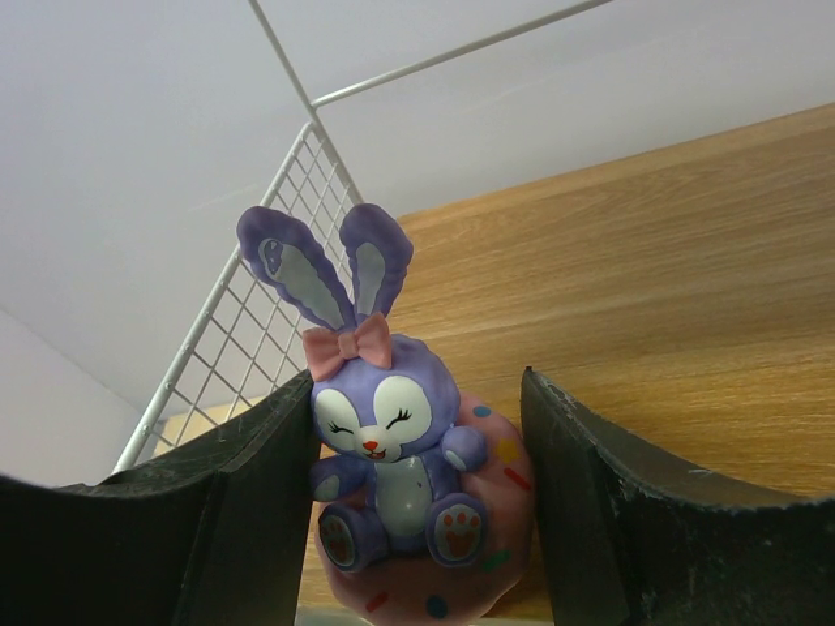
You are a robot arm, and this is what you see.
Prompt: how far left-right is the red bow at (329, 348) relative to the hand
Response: Left 1.9 centimeters.

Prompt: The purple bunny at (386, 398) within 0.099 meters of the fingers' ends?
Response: Yes.

